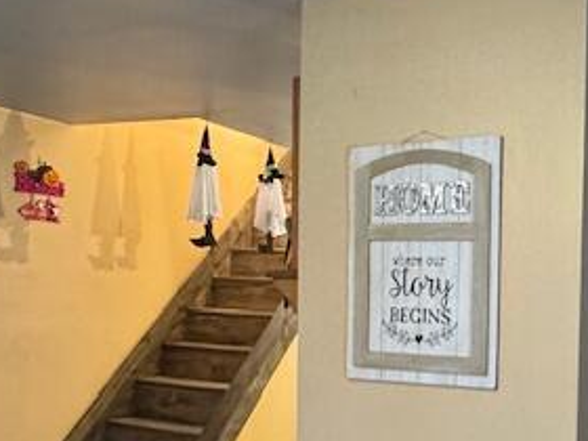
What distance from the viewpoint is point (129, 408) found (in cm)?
404

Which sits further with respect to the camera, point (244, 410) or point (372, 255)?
point (244, 410)

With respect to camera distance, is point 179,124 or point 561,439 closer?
point 561,439

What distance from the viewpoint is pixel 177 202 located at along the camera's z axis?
4437 millimetres

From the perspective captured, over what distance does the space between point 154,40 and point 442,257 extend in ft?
3.62

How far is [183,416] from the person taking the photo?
386 cm

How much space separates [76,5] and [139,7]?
0.16 metres

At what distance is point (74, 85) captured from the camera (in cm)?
294

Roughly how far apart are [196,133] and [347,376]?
9.92 feet

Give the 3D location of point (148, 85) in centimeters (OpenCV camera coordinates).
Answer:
(-49, -46, 284)

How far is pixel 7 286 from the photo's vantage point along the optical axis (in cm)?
349

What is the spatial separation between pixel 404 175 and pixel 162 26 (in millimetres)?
830

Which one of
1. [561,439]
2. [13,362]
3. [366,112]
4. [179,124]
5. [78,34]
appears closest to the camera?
[561,439]

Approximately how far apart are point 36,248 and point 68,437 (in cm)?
91

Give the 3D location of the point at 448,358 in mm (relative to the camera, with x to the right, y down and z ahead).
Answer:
(347, 309, 1703)

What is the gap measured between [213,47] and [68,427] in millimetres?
2199

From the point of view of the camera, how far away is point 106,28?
2251 mm

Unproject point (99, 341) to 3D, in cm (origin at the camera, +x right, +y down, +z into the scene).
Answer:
(-95, 61, 393)

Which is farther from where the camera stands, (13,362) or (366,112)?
(13,362)

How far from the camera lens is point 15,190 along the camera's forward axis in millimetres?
3532

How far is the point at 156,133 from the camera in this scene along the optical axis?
14.1ft

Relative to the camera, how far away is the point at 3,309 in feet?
11.4

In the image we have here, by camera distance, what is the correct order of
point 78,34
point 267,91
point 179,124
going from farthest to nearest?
point 179,124 → point 267,91 → point 78,34
